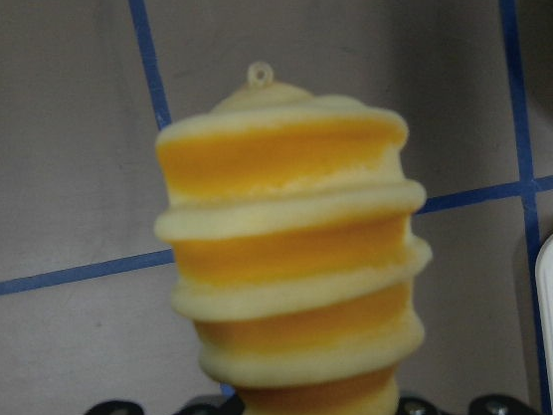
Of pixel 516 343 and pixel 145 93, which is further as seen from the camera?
pixel 516 343

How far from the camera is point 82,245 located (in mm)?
323

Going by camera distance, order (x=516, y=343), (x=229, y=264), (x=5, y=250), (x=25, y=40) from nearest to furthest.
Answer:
(x=229, y=264) → (x=25, y=40) → (x=5, y=250) → (x=516, y=343)

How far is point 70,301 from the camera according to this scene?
0.331 meters

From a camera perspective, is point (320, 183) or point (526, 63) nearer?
point (320, 183)

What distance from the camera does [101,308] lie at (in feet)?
1.091

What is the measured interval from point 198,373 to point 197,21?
250 millimetres

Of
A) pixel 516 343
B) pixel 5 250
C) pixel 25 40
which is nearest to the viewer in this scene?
pixel 25 40

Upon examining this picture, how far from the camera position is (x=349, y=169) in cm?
10.0

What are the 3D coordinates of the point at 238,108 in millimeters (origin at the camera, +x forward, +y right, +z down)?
(101, -8, -22)

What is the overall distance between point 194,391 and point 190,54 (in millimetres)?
244

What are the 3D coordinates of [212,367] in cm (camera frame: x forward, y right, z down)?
(10.2, -1.4, 3.5)

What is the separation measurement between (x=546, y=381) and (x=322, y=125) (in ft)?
1.168

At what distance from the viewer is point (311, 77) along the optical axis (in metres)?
0.306

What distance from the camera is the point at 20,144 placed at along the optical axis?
309 millimetres

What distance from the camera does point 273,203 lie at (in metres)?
0.094

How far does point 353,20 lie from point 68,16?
0.610 ft

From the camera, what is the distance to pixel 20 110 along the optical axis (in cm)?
30.5

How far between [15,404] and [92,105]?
0.761 feet

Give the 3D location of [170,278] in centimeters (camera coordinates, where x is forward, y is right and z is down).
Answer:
(33.0, -7.6, 5.1)

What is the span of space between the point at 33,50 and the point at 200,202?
265 mm

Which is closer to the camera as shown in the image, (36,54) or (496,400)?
(496,400)

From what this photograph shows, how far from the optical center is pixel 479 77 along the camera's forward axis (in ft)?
1.015
